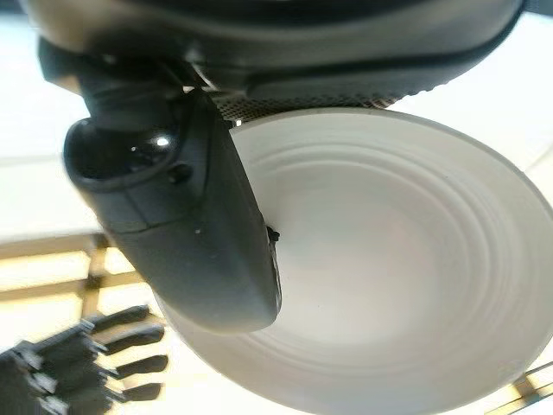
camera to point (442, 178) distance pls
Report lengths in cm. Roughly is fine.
Roughly 12 cm.

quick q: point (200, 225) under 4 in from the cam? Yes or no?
Yes.

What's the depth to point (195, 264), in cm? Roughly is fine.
Roughly 6 cm.

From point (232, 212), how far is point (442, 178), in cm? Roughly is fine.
Roughly 10 cm.

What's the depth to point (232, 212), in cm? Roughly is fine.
Roughly 6 cm.

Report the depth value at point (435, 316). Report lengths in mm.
Roughly 148 mm.

